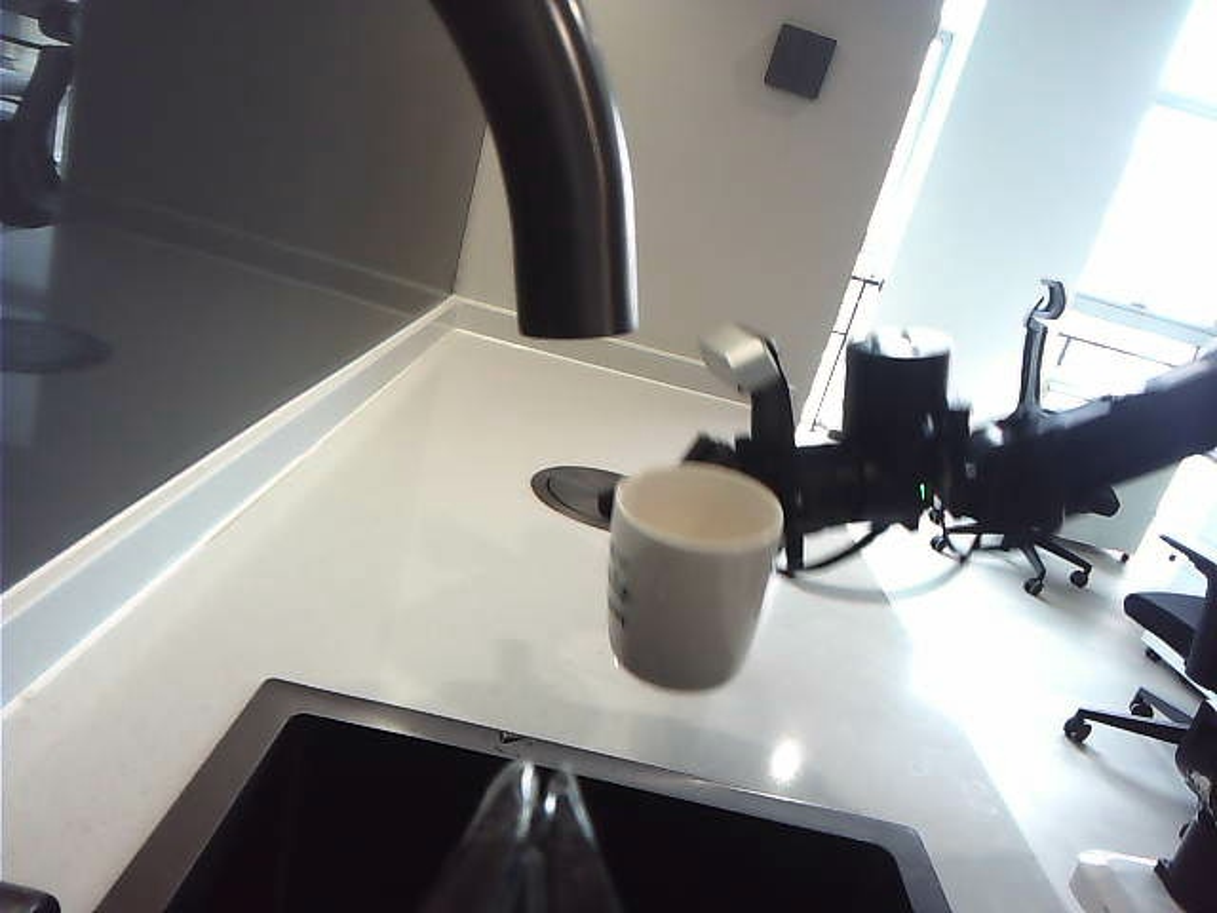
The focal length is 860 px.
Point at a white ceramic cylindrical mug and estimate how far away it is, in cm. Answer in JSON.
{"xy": [666, 636], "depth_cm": 43.1}
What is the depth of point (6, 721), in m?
0.425
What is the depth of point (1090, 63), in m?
3.792
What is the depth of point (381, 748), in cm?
48.5
